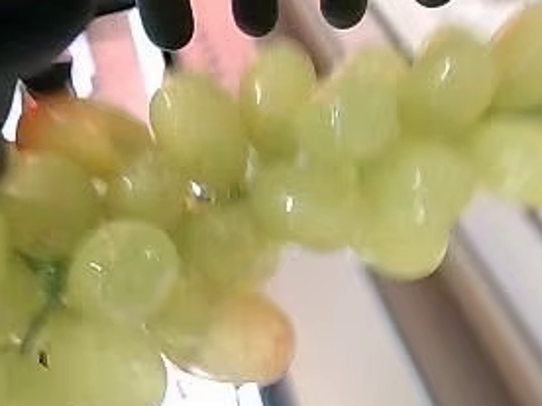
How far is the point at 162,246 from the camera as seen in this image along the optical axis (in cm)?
10.3

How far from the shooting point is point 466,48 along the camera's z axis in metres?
0.10

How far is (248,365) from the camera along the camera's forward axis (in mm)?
118

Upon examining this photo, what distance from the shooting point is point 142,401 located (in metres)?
0.11

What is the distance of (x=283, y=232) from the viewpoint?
0.343 ft

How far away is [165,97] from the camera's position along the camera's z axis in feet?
0.35
